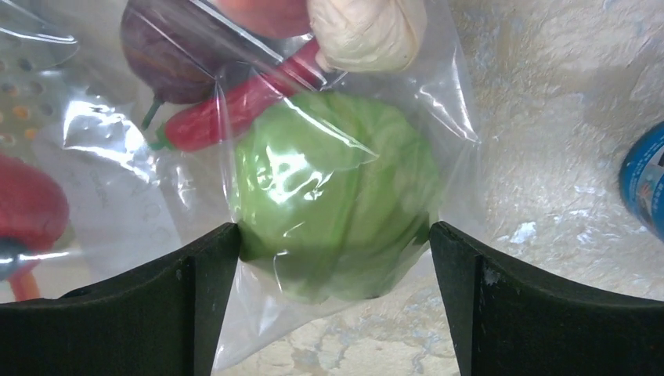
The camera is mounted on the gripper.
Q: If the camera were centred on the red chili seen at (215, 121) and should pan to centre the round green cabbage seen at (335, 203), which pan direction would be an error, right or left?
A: left
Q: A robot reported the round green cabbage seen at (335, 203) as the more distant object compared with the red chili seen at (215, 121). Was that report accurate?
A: no
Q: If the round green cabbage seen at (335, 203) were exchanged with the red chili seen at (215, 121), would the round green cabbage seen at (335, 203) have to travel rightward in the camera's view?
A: no
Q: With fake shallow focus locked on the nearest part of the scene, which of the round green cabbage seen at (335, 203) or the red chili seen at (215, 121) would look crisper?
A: the round green cabbage
